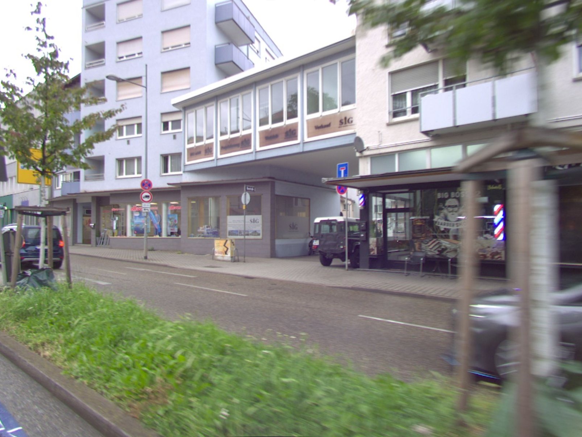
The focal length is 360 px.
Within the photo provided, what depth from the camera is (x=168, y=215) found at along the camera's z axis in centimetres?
2445

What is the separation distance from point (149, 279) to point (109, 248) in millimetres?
16492

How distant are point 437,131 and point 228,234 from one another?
12.4 metres

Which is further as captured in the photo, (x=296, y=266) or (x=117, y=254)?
(x=117, y=254)

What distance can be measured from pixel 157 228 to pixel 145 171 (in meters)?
3.92

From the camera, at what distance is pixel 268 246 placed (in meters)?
19.5

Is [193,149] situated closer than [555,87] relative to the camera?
No

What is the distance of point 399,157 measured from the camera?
13158 mm

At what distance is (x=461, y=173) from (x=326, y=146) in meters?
6.18

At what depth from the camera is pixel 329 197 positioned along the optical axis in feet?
81.1

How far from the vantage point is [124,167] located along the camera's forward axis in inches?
1000

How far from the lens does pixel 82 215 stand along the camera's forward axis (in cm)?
3018

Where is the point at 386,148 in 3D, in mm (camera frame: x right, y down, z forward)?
(3450, -2458, 13297)

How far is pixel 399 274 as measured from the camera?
13.0m

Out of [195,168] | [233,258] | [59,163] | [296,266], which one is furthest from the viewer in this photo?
[195,168]

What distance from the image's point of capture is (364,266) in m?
13.8

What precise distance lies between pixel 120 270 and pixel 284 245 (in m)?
8.88

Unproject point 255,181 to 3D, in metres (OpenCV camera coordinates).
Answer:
(-1.93, -1.93, 19.39)

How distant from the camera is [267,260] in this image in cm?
1906

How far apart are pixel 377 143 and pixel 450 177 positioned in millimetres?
3081

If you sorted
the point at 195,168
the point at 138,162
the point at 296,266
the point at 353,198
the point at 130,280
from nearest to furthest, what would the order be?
the point at 130,280, the point at 296,266, the point at 195,168, the point at 138,162, the point at 353,198

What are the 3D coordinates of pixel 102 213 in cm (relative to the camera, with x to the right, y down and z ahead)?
(-1491, -39, 2791)

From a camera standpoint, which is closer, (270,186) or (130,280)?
(130,280)
